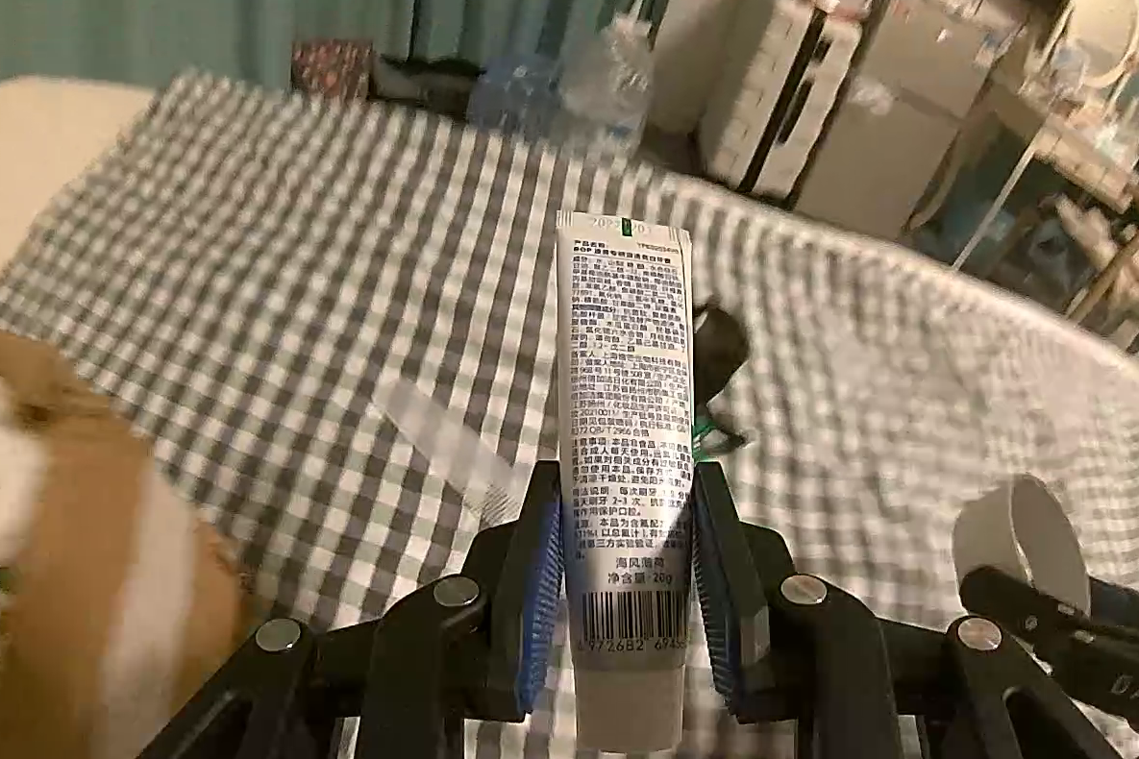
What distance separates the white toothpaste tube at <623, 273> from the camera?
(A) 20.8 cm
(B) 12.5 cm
(B)
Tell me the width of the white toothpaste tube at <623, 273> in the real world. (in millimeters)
23 mm
